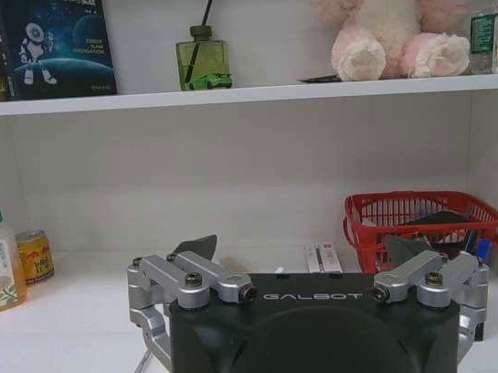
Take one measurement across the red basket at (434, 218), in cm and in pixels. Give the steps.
Real span ≈ 26.4 cm
Edge pixels: (346, 238), (489, 206)
Apparent span = √((489 − 346)² + (238 − 206)²) = 147 px
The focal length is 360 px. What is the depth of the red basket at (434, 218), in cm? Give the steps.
Distance = focal length × real span / apparent span = 360 × 26.4 / 147 = 64.7 cm
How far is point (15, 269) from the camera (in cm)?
57.9
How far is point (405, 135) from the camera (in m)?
0.69
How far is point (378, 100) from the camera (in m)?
0.67
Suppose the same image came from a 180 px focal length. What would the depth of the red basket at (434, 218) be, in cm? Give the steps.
Distance = focal length × real span / apparent span = 180 × 26.4 / 147 = 32.3 cm
